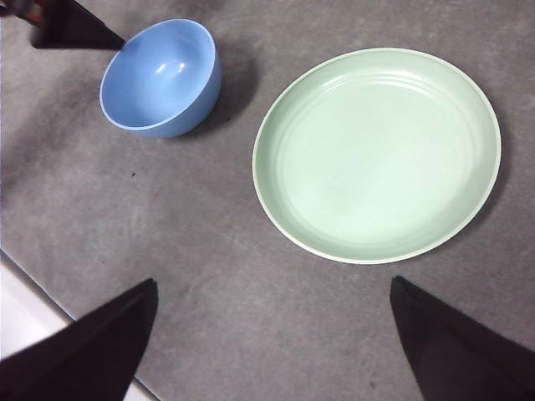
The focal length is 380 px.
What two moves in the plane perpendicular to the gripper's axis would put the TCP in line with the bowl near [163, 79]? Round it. 13 centimeters left, 4 centimeters up.
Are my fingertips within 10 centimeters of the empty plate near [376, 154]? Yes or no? No.
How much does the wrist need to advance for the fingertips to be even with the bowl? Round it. Approx. 35 centimeters.
